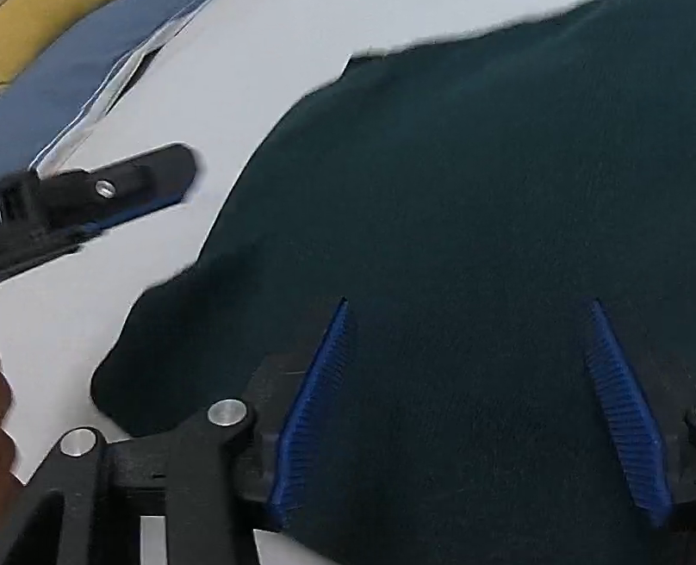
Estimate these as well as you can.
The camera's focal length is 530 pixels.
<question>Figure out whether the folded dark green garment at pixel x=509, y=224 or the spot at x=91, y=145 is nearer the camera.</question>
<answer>The folded dark green garment at pixel x=509, y=224 is in front.</answer>
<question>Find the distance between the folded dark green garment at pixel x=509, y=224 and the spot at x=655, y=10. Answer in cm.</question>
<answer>I get 13.3 centimetres.</answer>
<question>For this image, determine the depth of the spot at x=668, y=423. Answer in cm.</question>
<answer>7.6 centimetres, roughly.</answer>
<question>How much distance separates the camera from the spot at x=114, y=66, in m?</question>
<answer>Roughly 0.805 metres.</answer>
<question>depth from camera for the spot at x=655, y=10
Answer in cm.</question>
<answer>19.8 centimetres.</answer>
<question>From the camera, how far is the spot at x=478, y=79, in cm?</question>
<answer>Roughly 25.8 centimetres.</answer>
